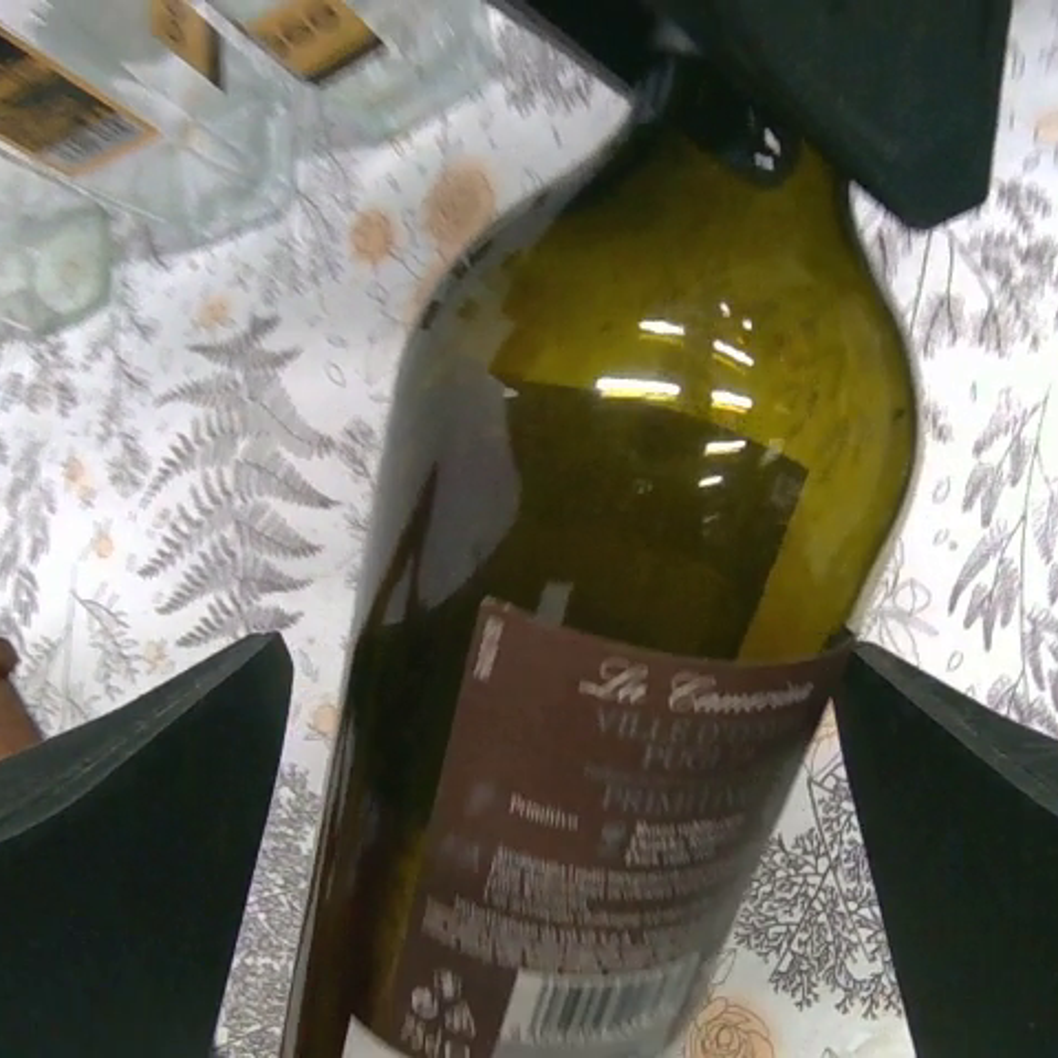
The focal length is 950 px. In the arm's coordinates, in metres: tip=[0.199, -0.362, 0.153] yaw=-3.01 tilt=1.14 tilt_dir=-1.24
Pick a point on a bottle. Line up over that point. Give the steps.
Bottle: pixel (642, 483)
Spot straight below the gripper: (566, 658)
Offset right in the picture ≈ 0.026 m
Offset up in the picture ≈ 0.015 m
Picture right, in the arm's axes = (cos(yaw), sin(yaw)) = (cos(-3.01), sin(-3.01)) = (-0.991, -0.131)
Picture up, in the arm's axes = (-sin(yaw), cos(yaw)) = (0.131, -0.991)
Move = offset right × picture right + offset up × picture up = 0.026 × (-0.991, -0.131) + 0.015 × (0.131, -0.991) = (-0.024, -0.018) m
Target = tip + move = (0.199, -0.362) + (-0.024, -0.018) = (0.175, -0.380) m
Length of the move = √((-0.024)² + (-0.018)²) = 0.030 m
Already lined up (within 0.02 m)? 0.030 ≥ 0.02, so no
